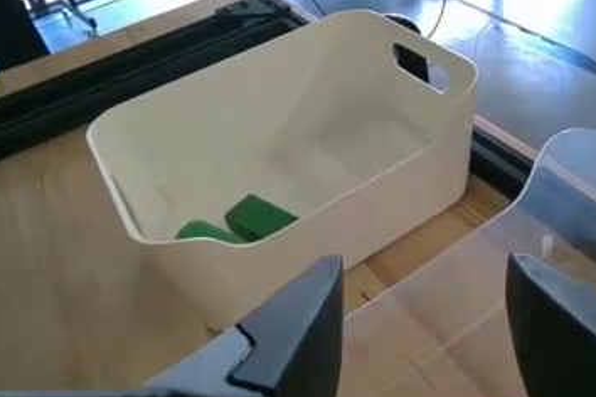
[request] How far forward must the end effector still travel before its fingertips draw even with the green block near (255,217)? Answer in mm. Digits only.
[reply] 201
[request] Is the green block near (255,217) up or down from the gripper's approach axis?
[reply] down
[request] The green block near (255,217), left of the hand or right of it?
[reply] left
